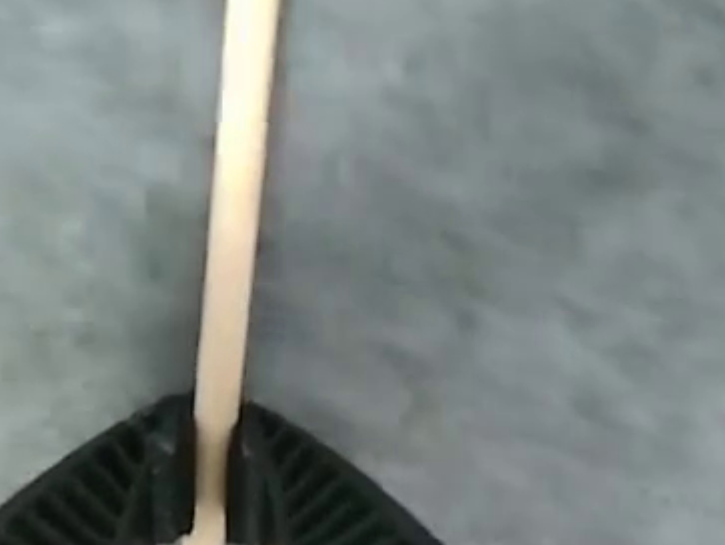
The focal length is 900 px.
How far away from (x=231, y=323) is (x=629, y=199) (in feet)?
0.17

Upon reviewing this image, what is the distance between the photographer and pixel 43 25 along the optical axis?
9.9 centimetres

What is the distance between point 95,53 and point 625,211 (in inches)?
2.67

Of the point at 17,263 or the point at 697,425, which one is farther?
the point at 697,425

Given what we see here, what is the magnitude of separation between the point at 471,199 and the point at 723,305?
0.04m

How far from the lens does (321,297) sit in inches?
4.49

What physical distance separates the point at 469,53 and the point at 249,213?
3.2 cm

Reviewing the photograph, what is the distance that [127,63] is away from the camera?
0.333 ft

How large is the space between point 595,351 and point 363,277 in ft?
0.11

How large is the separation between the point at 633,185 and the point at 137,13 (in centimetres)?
6.4

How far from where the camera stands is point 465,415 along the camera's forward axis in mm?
122

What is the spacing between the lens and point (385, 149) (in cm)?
11.0

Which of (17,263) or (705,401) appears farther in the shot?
(705,401)

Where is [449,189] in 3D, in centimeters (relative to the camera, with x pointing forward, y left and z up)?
(11.3, -1.1, 1.0)

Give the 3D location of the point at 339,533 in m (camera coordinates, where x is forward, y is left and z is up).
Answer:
(0.099, 0.003, -0.029)

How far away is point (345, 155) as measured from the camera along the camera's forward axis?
0.11 meters

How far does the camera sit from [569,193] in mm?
116

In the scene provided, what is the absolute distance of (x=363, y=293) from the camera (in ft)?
0.38

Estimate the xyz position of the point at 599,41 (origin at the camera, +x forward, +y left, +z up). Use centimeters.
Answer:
(11.1, -2.8, 2.7)

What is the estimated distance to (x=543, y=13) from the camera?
0.11 meters
